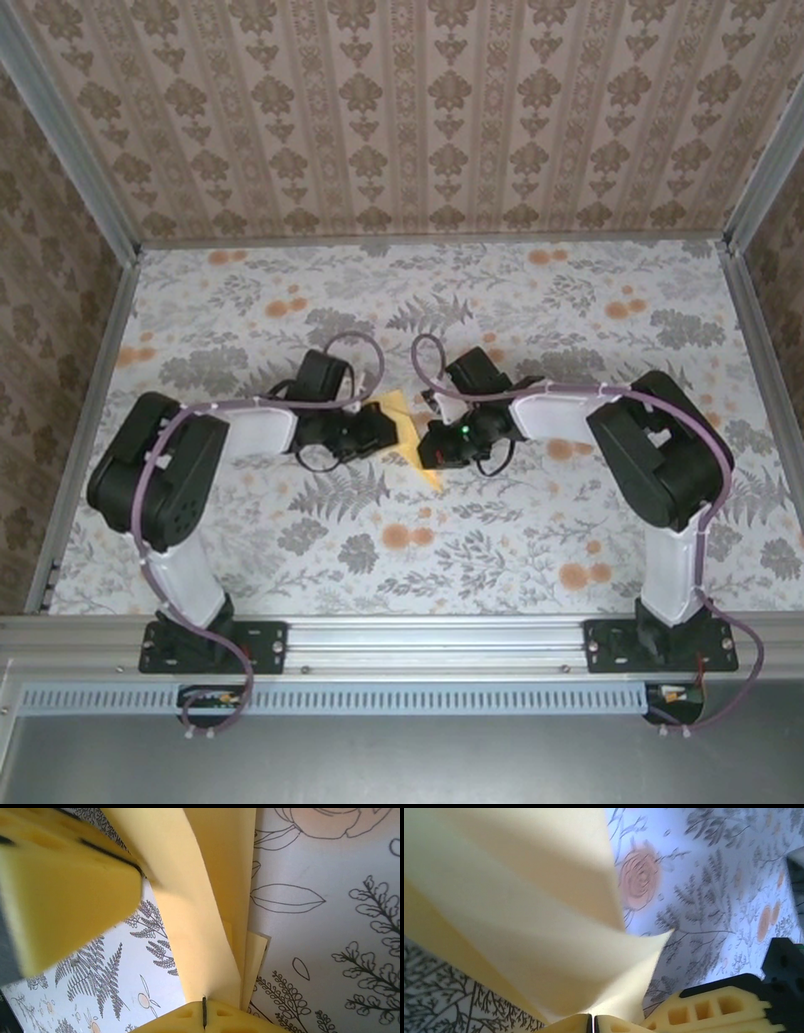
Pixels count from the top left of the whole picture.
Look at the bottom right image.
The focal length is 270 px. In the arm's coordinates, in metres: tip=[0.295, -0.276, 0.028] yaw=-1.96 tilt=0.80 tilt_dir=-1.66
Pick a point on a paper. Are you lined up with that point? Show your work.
Paper: pixel (503, 886)
Where the gripper would land if lowered vertically: (573, 1015)
Error right in the image ≈ -0.023 m
Error up in the image ≈ 0.049 m
Image right, in the arm's axes = (cos(yaw), sin(yaw)) = (cos(-1.96), sin(-1.96)) = (-0.379, -0.925)
Image up, in the arm's axes = (-sin(yaw), cos(yaw)) = (0.925, -0.379)
Move = error right * image right + error up * image up = -0.023 * (-0.379, -0.925) + 0.049 * (0.925, -0.379) = (0.054, 0.003) m
Target = tip + move = (0.295, -0.276) + (0.054, 0.003) = (0.349, -0.273) m
Distance to move = sqrt(0.054^2 + 0.003^2) = 0.054 m
Lined up (within 0.02 m)? 0.054 >= 0.02, so no
